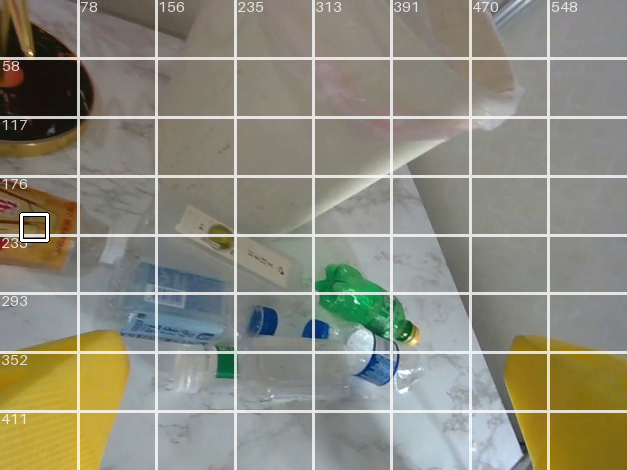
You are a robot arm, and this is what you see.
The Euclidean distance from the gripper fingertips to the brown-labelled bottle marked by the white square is 0.273 m.
